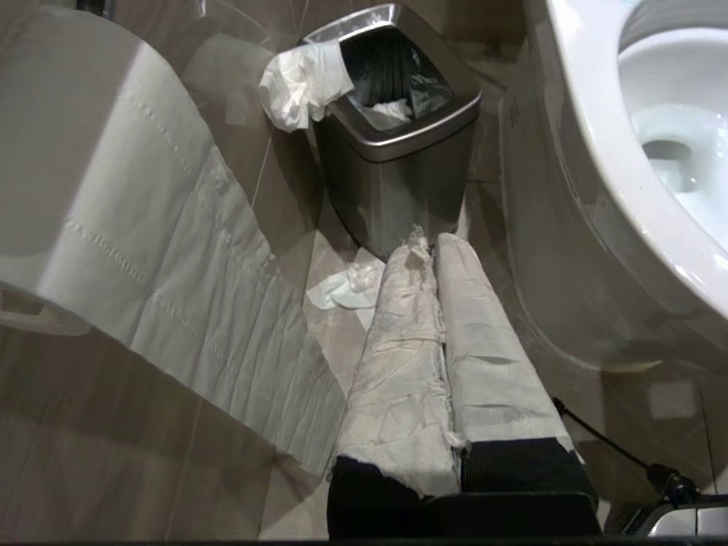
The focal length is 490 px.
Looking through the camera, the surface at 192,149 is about 0.220 meters away.
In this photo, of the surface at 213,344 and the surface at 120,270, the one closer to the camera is the surface at 120,270.
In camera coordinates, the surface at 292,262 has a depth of 0.764 meters.
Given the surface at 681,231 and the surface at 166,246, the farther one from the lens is the surface at 681,231.
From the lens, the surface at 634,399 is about 0.692 meters away.
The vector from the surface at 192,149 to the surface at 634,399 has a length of 0.704 meters.
